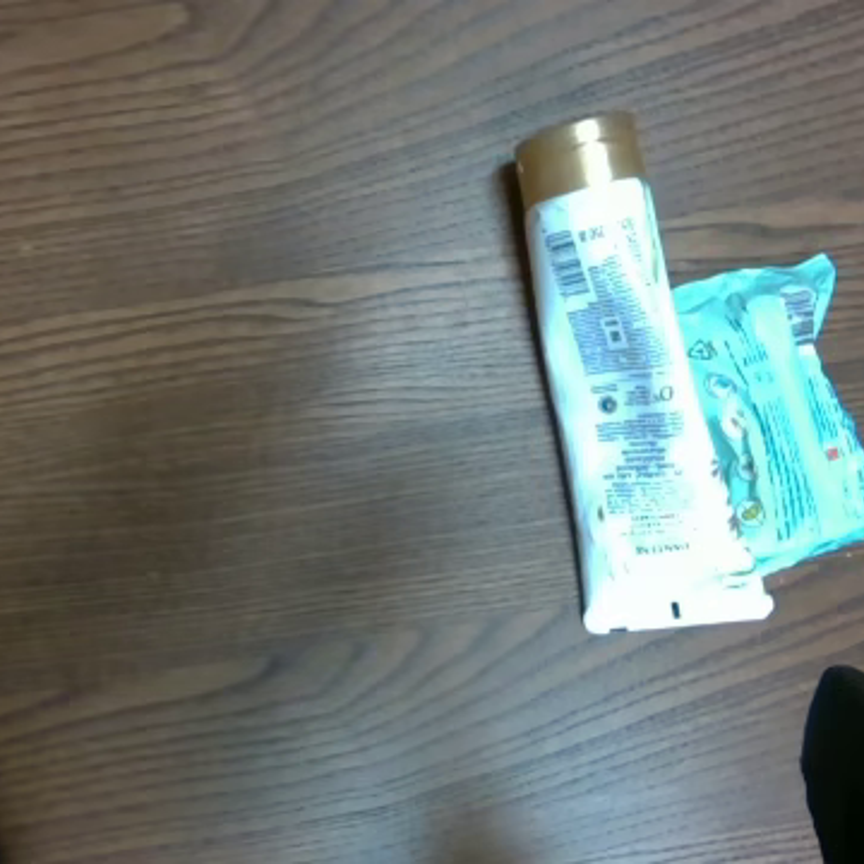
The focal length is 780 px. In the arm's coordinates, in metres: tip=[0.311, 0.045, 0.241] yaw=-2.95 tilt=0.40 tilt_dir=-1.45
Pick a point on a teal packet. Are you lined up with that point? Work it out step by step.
Teal packet: pixel (795, 466)
Spot straight below the gripper: (362, 479)
Offset right in the image ≈ 0.177 m
Offset up in the image ≈ 0.010 m
Image right, in the arm's axes = (cos(yaw), sin(yaw)) = (cos(-2.95), sin(-2.95)) = (-0.982, -0.190)
Image up, in the arm's axes = (-sin(yaw), cos(yaw)) = (0.190, -0.982)
Move = offset right × image right + offset up × image up = 0.177 × (-0.982, -0.190) + 0.010 × (0.190, -0.982) = (-0.172, -0.043) m
Target = tip + move = (0.311, 0.045) + (-0.172, -0.043) = (0.139, 0.002) m
Distance to move = √((-0.172)² + (-0.043)²) = 0.177 m
Lined up (within 0.02 m)? 0.177 ≥ 0.02, so no
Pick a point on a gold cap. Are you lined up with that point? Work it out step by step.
Gold cap: pixel (582, 154)
Spot straight below the gripper: (362, 479)
Offset right in the image ≈ 0.081 m
Offset up in the image ≈ 0.129 m
Image right, in the arm's axes = (cos(yaw), sin(yaw)) = (cos(-2.95), sin(-2.95)) = (-0.982, -0.190)
Image up, in the arm's axes = (-sin(yaw), cos(yaw)) = (0.190, -0.982)
Move = offset right × image right + offset up × image up = 0.081 × (-0.982, -0.190) + 0.129 × (0.190, -0.982) = (-0.055, -0.142) m
Target = tip + move = (0.311, 0.045) + (-0.055, -0.142) = (0.256, -0.097) m
Distance to move = √((-0.055)² + (-0.142)²) = 0.152 m
Lined up (within 0.02 m)? 0.152 ≥ 0.02, so no
